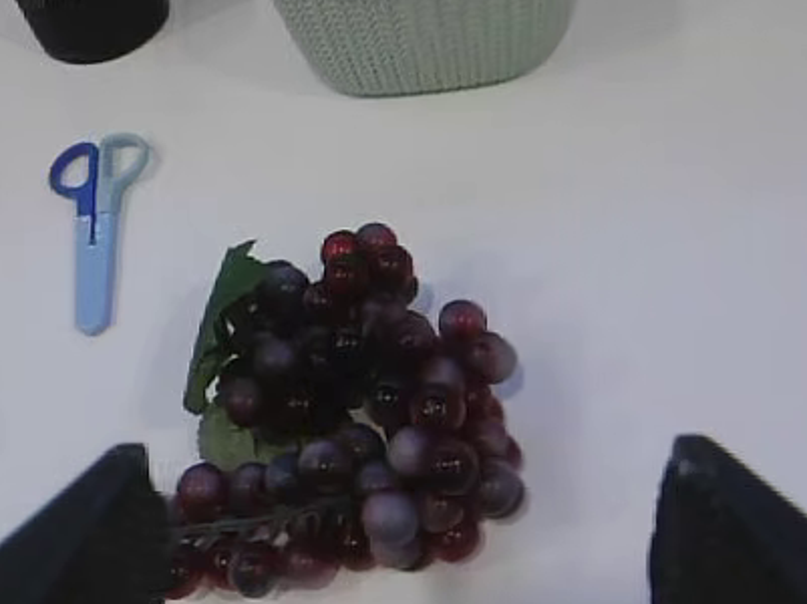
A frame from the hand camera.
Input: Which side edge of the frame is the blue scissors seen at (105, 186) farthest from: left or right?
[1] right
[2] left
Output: 1
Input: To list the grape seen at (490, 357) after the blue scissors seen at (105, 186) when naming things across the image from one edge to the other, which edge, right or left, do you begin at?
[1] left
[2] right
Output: 1
